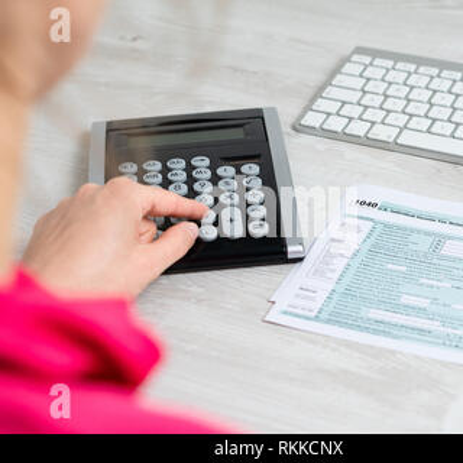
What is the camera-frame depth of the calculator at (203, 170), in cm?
87.6
